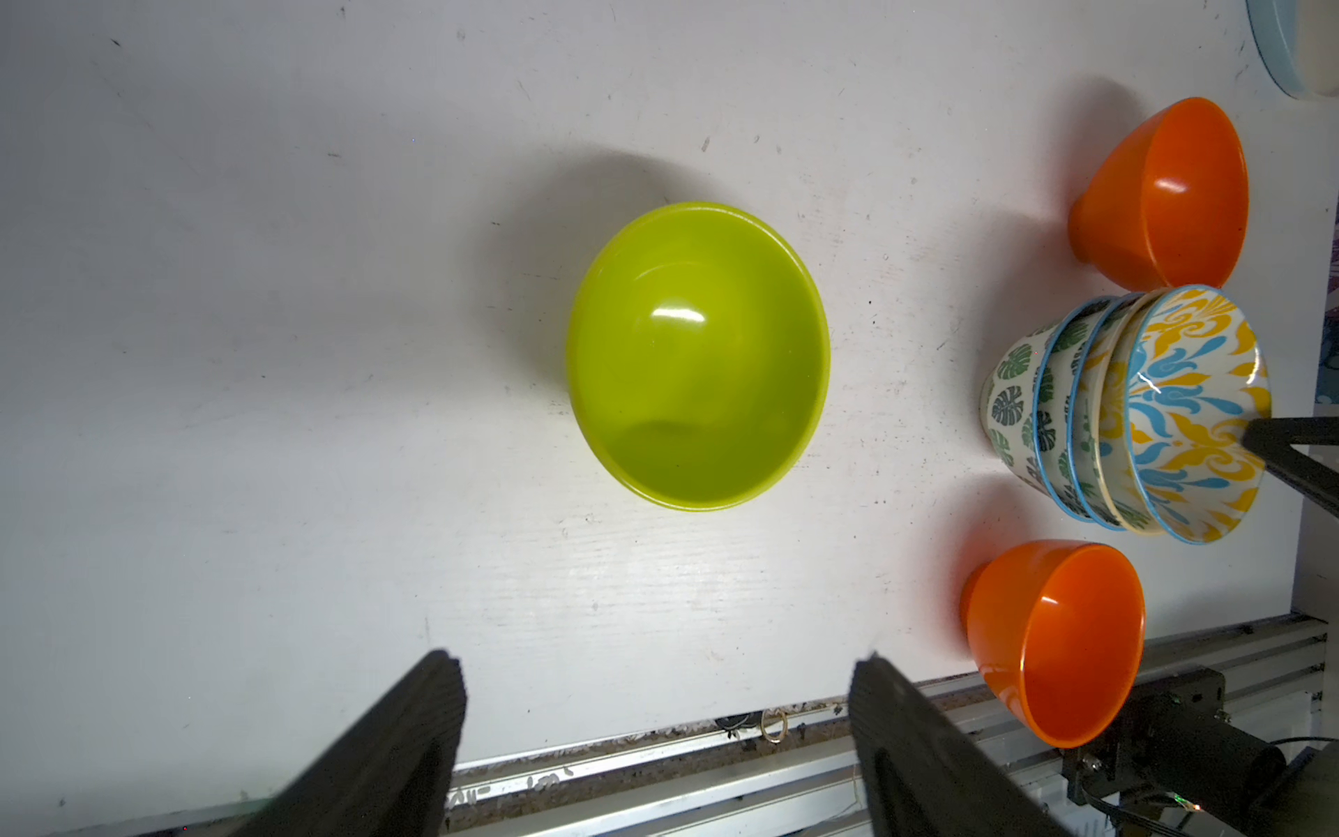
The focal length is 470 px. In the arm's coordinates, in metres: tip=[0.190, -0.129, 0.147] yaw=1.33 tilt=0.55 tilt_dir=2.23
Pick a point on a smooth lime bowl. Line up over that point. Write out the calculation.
Smooth lime bowl: at (699, 358)
Going straight down, the gripper lands at: (561, 509)
Gap right in the picture ≈ 0.065 m
Gap up in the picture ≈ 0.066 m
Picture right, in the arm's axes = (cos(yaw), sin(yaw)) = (cos(1.33), sin(1.33)) = (0.238, 0.971)
Picture up, in the arm's axes = (-sin(yaw), cos(yaw)) = (-0.971, 0.238)
Move = gap right × picture right + gap up × picture up = 0.065 × (0.238, 0.971) + 0.066 × (-0.971, 0.238) = (-0.049, 0.079) m
Target = tip + move = (0.190, -0.129) + (-0.049, 0.079) = (0.141, -0.050) m
Length of the move = √((-0.049)² + 0.079²) = 0.093 m
Lined up before moving (within 0.02 m)? 0.093 ≥ 0.02, so no
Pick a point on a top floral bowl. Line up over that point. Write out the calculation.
Top floral bowl: at (1197, 379)
Going straight down, the gripper lands at: (561, 509)
Gap right in the picture ≈ 0.343 m
Gap up in the picture ≈ 0.057 m
Picture right, in the arm's axes = (cos(yaw), sin(yaw)) = (cos(1.33), sin(1.33)) = (0.238, 0.971)
Picture up, in the arm's axes = (-sin(yaw), cos(yaw)) = (-0.971, 0.238)
Move = gap right × picture right + gap up × picture up = 0.343 × (0.238, 0.971) + 0.057 × (-0.971, 0.238) = (0.026, 0.347) m
Target = tip + move = (0.190, -0.129) + (0.026, 0.347) = (0.216, 0.218) m
Length of the move = √(0.026² + 0.347²) = 0.348 m
Lined up before moving (within 0.02 m)? 0.348 ≥ 0.02, so no
